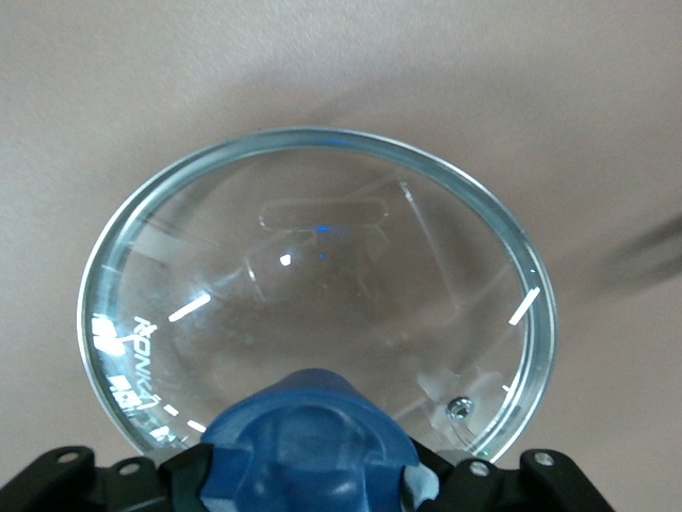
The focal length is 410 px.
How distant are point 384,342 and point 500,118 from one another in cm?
10.4

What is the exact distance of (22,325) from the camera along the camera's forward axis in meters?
0.194

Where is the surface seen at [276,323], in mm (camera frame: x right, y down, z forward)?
(-28, 26, 173)

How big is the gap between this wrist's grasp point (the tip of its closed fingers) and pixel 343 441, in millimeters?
58

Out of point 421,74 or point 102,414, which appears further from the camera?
point 102,414

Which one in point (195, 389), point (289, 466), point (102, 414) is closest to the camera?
point (289, 466)

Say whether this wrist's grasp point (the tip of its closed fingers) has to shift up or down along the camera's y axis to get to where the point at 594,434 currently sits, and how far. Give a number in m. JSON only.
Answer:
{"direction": "down", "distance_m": 0.037}

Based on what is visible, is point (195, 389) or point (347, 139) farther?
point (195, 389)

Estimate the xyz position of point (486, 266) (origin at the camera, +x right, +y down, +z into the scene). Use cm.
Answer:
(5.8, 0.2, 16.8)

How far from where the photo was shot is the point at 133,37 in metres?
0.149

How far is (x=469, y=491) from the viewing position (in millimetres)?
99

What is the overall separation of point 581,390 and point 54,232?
0.270 m

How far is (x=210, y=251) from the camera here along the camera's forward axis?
0.531ft

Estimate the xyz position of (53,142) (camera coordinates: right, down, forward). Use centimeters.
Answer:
(-11.5, -4.7, 16.2)

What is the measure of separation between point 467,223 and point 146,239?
125 millimetres

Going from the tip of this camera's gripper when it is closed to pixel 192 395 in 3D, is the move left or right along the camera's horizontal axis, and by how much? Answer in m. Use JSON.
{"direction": "left", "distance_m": 0.057}

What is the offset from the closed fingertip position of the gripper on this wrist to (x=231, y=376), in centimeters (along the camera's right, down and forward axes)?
(-4.0, -1.1, 1.9)

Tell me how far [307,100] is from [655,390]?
0.236m

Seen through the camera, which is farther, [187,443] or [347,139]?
[187,443]

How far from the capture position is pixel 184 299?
168 mm

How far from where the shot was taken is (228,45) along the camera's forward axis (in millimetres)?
151

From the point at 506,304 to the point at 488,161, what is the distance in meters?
0.060

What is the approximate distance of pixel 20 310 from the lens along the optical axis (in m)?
0.190

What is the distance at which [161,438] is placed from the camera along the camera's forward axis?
0.180 m

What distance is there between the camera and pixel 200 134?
16.3 centimetres

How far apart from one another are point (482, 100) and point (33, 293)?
21.3 centimetres

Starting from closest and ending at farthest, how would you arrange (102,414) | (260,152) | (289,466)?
(289,466)
(260,152)
(102,414)
